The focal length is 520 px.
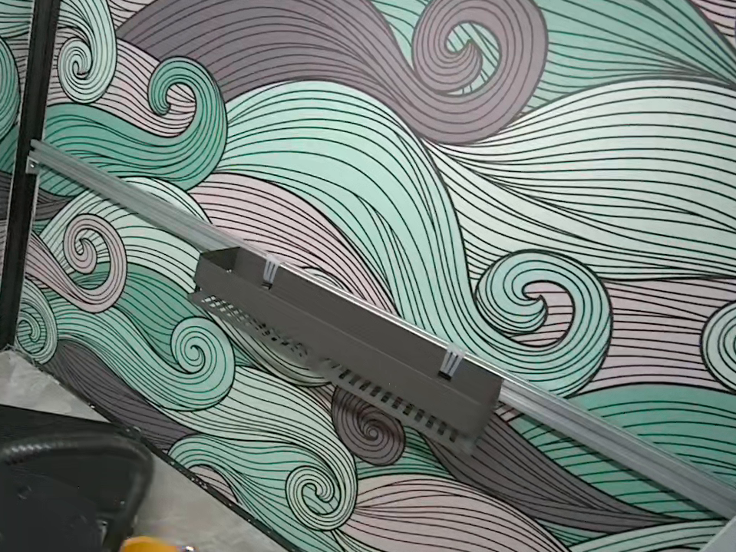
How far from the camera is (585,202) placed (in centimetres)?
68.2

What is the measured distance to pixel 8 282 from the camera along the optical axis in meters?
0.91

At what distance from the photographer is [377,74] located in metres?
0.73

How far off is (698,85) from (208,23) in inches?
23.73

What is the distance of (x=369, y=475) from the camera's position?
30.86 inches

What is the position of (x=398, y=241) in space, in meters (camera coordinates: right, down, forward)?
(0.034, -0.040, 0.742)

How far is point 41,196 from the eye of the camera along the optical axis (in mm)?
900

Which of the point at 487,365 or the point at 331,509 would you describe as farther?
the point at 331,509

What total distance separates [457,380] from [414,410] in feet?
0.26

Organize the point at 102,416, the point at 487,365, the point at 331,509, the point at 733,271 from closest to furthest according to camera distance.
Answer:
the point at 733,271, the point at 487,365, the point at 331,509, the point at 102,416

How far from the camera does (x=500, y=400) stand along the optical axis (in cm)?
72.5

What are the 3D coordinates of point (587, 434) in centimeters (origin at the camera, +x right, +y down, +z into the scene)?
(25.4, 18.3, 69.5)

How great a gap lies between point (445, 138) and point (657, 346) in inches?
12.92

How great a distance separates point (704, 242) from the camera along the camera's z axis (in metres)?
0.66

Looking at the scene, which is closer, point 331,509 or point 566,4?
point 566,4

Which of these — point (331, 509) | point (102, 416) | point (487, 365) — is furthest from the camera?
point (102, 416)

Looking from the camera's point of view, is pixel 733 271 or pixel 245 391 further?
pixel 245 391

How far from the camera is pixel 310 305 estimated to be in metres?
0.74

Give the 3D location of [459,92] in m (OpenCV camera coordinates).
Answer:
(0.100, -0.203, 0.705)

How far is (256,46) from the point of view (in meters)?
0.77

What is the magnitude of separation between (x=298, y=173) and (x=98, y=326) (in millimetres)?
479

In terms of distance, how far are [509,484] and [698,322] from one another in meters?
0.27

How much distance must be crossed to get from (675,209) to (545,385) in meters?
0.22
